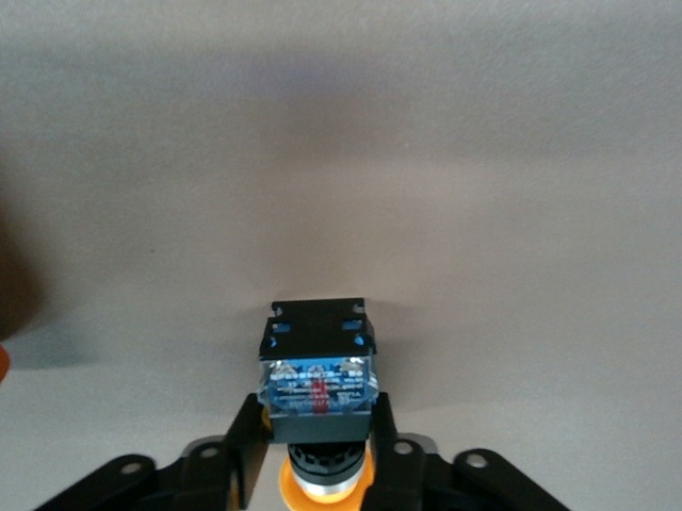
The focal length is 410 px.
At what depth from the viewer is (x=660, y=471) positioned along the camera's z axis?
202mm

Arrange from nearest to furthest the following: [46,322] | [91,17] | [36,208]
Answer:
[91,17] < [36,208] < [46,322]

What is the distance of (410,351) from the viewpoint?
0.510 feet

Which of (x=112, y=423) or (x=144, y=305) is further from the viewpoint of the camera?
(x=112, y=423)

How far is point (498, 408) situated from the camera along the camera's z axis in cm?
17.4

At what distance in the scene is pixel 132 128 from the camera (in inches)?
4.33

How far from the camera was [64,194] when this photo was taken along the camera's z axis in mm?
119

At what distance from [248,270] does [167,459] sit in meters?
0.111

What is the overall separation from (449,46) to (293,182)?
54mm

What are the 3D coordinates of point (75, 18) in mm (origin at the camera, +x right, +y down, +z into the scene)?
(-63, -57, 97)

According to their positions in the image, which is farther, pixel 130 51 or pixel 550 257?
pixel 550 257

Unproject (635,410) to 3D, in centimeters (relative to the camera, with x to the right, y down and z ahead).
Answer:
(12.6, 6.5, 17.8)

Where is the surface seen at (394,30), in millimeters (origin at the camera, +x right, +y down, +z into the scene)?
(12, -56, 100)

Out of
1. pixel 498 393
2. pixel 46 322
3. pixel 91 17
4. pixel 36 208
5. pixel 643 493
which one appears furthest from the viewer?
pixel 643 493

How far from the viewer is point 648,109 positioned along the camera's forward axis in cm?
11.2

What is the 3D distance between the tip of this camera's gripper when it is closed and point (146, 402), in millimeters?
69

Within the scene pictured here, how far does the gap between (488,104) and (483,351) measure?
0.298 feet

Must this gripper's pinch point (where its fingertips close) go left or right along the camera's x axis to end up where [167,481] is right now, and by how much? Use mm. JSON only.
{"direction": "left", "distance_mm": 37}

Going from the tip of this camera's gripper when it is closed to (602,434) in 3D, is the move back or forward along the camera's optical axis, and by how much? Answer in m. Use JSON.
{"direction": "forward", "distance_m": 0.022}

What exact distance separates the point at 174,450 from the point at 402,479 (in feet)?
0.413

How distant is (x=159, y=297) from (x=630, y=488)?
24.3 cm

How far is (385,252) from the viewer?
0.436 feet

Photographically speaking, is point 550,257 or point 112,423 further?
point 112,423

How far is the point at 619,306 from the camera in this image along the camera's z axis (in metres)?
0.147

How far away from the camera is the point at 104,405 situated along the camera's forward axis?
0.165 m

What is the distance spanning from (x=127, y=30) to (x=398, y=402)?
15.4 cm

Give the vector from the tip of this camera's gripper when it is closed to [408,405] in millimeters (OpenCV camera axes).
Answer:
(37, -2, 6)
